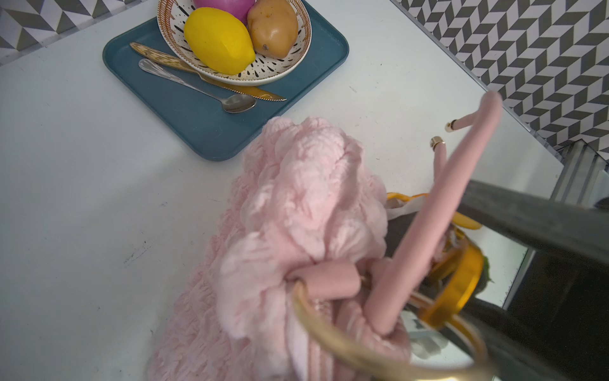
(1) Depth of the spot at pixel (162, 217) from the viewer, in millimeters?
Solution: 258 mm
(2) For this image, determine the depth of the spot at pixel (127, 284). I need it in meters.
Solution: 0.234 m
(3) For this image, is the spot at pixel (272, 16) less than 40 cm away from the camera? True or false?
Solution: true
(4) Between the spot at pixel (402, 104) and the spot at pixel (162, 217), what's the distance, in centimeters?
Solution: 40.3 cm
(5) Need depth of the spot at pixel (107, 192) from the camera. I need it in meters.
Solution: 0.254 m
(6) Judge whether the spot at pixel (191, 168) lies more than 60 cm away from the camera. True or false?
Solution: false
